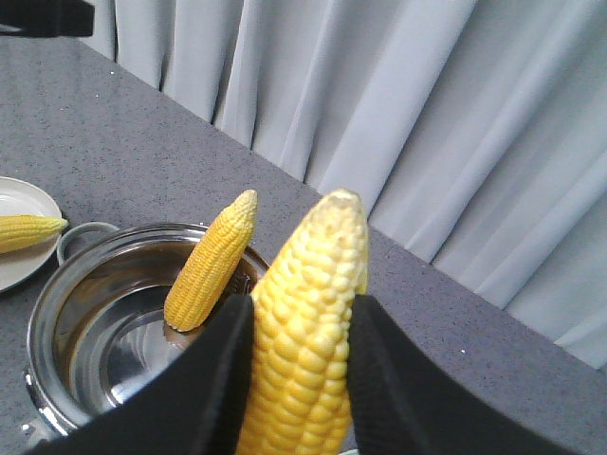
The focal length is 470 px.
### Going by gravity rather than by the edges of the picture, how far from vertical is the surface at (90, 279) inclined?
20°

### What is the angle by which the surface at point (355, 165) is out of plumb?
2°

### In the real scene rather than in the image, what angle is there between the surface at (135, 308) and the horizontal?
45°

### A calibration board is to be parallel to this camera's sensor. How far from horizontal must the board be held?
44°

